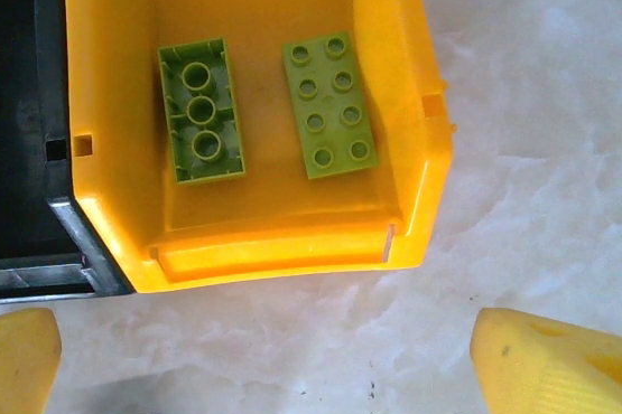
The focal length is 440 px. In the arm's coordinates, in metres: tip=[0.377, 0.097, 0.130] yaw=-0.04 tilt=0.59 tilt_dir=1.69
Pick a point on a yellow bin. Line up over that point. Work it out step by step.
Yellow bin: pixel (275, 256)
Going straight down, the gripper lands at: (287, 278)
Gap right in the picture ~ -0.005 m
Gap up in the picture ~ 0.009 m
Picture right, in the arm's axes = (cos(yaw), sin(yaw)) = (cos(-0.04), sin(-0.04)) = (0.999, -0.040)
Picture up, in the arm's axes = (-sin(yaw), cos(yaw)) = (0.040, 0.999)
Move = gap right * picture right + gap up * picture up = -0.005 * (0.999, -0.040) + 0.009 * (0.040, 0.999) = (-0.005, 0.009) m
Target = tip + move = (0.377, 0.097) + (-0.005, 0.009) = (0.372, 0.106) m
Distance to move = sqrt((-0.005)**2 + 0.009**2) = 0.010 m
Lined up already (within 0.02 m)? 0.010 < 0.02, so yes
